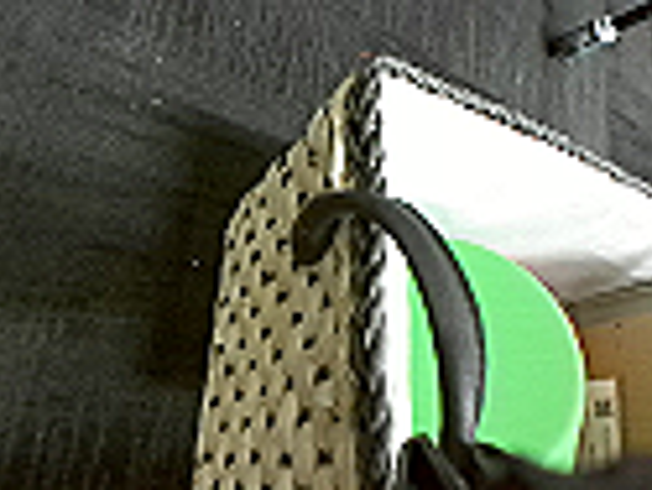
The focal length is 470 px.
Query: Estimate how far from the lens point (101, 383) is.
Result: approximately 0.362 m
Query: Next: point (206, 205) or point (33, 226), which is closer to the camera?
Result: point (33, 226)
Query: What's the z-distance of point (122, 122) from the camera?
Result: approximately 0.401 m
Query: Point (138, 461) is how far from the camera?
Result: approximately 0.368 m
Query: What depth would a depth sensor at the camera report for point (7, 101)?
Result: approximately 0.357 m
